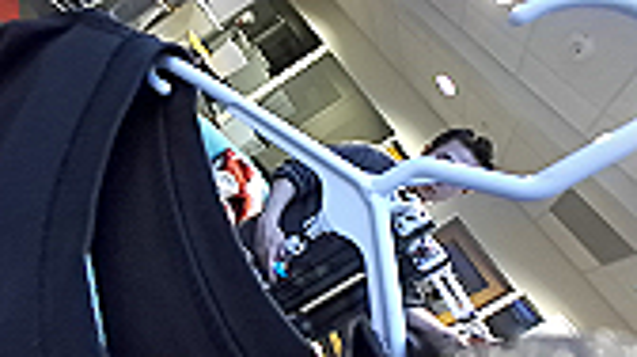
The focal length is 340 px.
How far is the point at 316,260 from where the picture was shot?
936 mm

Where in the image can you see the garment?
(115, 210)

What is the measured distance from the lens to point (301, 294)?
96.4 centimetres

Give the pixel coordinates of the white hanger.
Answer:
[369, 191]
